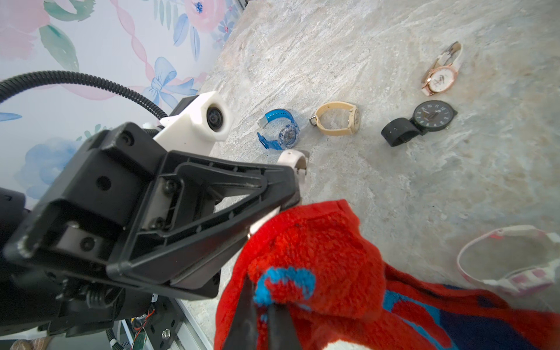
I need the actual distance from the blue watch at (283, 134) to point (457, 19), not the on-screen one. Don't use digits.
twenty-nine centimetres
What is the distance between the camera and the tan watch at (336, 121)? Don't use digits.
thirty-two centimetres
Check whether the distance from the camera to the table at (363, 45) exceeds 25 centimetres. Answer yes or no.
yes
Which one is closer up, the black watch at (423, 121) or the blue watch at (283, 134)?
the black watch
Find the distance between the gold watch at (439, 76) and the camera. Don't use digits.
twenty-five centimetres
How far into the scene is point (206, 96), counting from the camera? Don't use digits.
sixteen centimetres
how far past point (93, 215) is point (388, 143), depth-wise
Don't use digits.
eighteen centimetres
